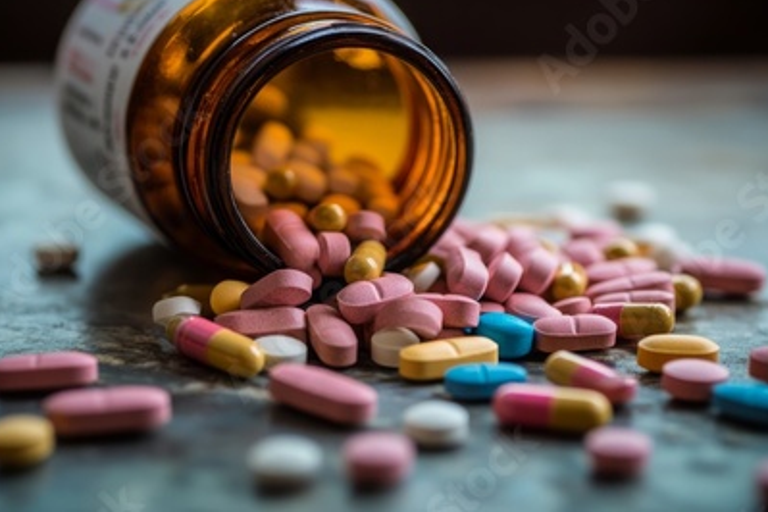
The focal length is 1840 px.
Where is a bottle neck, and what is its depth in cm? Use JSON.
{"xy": [297, 45], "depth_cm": 27.8}
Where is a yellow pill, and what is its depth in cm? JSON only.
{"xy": [443, 357], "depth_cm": 27.1}
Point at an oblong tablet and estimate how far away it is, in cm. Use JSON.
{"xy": [108, 410], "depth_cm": 24.8}
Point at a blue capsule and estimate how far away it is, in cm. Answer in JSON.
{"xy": [757, 403], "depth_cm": 25.3}
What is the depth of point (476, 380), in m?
0.262
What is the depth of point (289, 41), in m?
0.279
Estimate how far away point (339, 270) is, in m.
0.295
